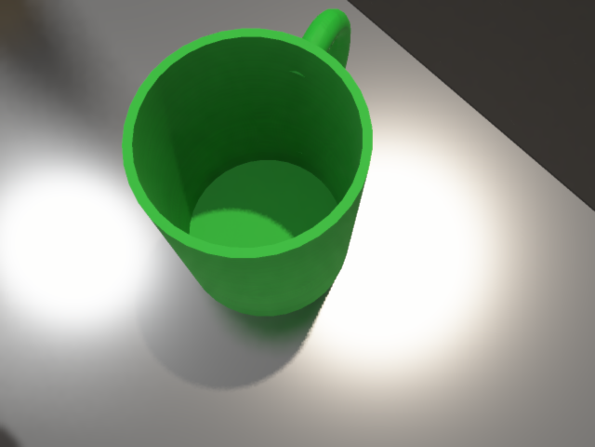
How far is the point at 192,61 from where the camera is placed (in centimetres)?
19.9

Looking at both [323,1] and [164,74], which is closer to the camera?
[164,74]

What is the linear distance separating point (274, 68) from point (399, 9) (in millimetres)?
905

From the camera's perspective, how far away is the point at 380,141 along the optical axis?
0.963 ft

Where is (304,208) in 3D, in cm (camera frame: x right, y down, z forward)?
(0.3, -0.7, 28.0)

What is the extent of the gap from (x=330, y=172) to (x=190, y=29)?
11.2cm

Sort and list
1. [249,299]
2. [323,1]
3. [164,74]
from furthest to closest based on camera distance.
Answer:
[323,1] > [249,299] > [164,74]

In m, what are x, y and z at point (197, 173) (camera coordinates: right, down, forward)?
(-0.042, -0.021, 0.264)

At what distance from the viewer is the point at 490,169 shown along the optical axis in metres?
0.289

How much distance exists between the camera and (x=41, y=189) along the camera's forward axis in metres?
0.288

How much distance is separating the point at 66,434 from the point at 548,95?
3.062 feet

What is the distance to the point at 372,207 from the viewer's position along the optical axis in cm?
28.4

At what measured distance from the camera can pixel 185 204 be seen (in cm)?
26.4

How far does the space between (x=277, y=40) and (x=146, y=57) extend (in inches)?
5.29

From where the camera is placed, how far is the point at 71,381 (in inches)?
10.32

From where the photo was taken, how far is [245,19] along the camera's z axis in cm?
31.4

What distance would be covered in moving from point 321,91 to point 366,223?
87 millimetres

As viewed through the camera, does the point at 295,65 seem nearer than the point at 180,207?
Yes

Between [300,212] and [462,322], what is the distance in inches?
3.31

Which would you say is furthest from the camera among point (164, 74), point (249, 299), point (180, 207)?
point (180, 207)

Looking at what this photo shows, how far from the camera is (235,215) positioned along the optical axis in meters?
0.279

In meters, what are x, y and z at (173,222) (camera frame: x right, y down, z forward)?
(-0.047, -0.001, 0.239)
